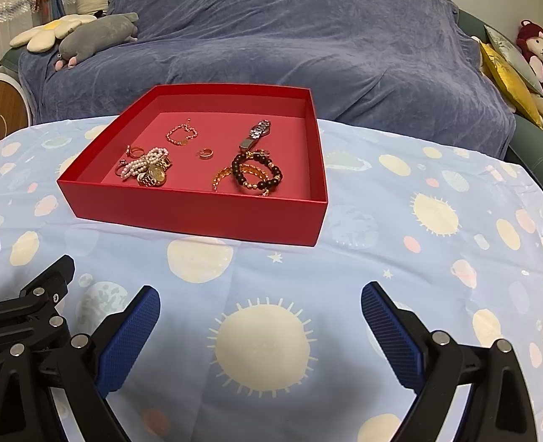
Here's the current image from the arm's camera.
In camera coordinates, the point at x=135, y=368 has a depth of 13.1 cm.
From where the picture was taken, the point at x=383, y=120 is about 75.3 cm away.
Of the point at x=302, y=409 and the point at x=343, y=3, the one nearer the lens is the point at x=302, y=409.
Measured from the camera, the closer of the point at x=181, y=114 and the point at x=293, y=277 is the point at x=293, y=277.
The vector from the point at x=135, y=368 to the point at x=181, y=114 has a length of 35.8 cm.
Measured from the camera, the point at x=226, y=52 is 71.1 cm away.
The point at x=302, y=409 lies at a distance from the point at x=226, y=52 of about 90.0 cm.
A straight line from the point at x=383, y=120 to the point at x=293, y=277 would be 76.1 cm long.
